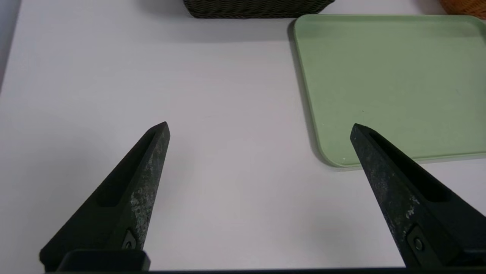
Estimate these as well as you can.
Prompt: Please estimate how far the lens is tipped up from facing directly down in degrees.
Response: 21

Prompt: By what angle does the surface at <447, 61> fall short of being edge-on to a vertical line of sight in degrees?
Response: 89

